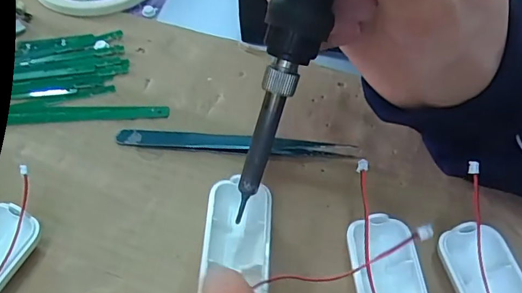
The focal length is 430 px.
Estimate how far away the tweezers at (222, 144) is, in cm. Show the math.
Edges: (116, 137), (357, 150)
Actual size across the line of sight ≈ 13.2 cm
Size in the image = √((357 − 116)² + (150 − 137)²) = 241 px
Depth = focal length × actual size / size in the image = 430 × 13.2 / 241 = 23.6 cm
